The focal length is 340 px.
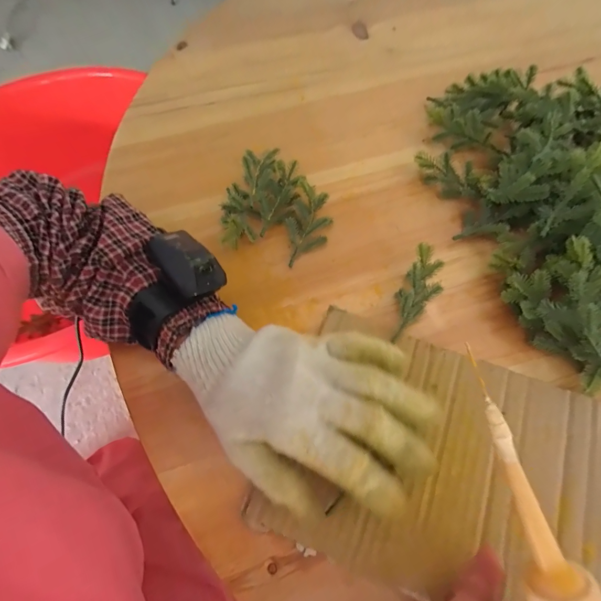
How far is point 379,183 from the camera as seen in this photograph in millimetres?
374

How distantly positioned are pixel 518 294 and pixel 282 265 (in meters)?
0.204

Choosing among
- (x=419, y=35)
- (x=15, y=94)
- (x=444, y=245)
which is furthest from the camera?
(x=15, y=94)

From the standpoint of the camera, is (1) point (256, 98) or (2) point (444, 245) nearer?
(2) point (444, 245)

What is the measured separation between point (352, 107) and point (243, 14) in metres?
0.295

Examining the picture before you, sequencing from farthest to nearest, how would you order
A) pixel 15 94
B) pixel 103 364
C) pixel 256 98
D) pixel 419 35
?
pixel 103 364 → pixel 15 94 → pixel 419 35 → pixel 256 98

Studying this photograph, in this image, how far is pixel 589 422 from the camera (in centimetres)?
24.6

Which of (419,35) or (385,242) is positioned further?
(419,35)

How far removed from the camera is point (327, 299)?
1.023 ft

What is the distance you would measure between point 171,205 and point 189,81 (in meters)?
0.222

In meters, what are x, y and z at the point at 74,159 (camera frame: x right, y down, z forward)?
(-0.540, -0.337, 0.826)

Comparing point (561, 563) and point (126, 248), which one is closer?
point (561, 563)

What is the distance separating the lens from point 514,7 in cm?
52.3

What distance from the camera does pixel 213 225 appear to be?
0.367m

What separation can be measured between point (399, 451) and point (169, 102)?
48.6cm

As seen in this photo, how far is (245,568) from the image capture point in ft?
0.748

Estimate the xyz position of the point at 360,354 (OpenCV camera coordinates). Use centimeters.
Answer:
(3.9, 3.5, 22.2)

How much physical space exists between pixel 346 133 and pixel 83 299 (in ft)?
1.120

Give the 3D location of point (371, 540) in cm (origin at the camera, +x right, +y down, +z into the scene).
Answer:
(4.8, 16.1, 22.8)

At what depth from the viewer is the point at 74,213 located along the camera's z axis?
0.273 metres

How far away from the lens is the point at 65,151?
80.6 cm

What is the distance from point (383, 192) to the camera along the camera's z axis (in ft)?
1.210

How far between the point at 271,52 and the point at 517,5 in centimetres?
38.8
